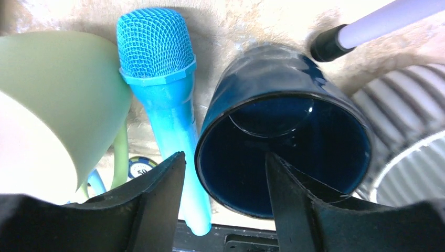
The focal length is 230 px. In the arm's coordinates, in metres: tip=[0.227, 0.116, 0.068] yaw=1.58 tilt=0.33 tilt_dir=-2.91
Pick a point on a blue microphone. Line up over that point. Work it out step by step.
Blue microphone: pixel (157, 78)
Spot straight below the gripper: (223, 169)
Offset right in the picture ≈ -0.039 m
Offset up in the picture ≈ 0.055 m
Picture right, in the arm's axes = (cos(yaw), sin(yaw)) = (cos(1.58), sin(1.58)) = (-0.009, 1.000)
Picture up, in the arm's axes = (-sin(yaw), cos(yaw)) = (-1.000, -0.009)
Move = offset right × picture right + offset up × picture up = -0.039 × (-0.009, 1.000) + 0.055 × (-1.000, -0.009) = (-0.055, -0.039) m
Goal = tip + move = (0.227, 0.116) + (-0.055, -0.039) = (0.172, 0.077) m
Length of the move = √((-0.055)² + (-0.039)²) = 0.067 m
Lined up before moving (within 0.02 m)? 0.067 ≥ 0.02, so no
